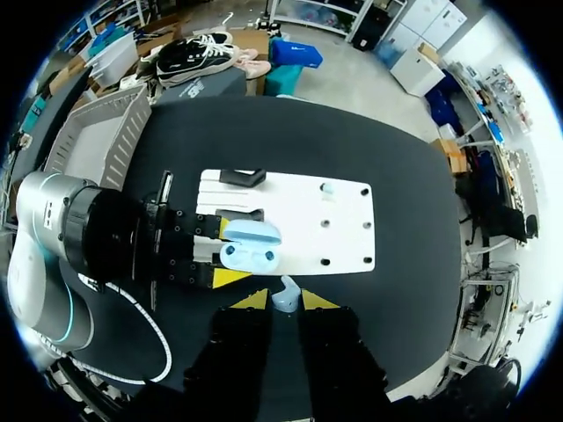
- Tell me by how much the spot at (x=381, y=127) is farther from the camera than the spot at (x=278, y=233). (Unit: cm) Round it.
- 22 centimeters
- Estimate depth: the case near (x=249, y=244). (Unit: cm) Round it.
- 15 centimeters
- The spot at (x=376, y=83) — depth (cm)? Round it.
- 151 centimeters
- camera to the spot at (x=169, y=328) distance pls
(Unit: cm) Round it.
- 23 centimeters
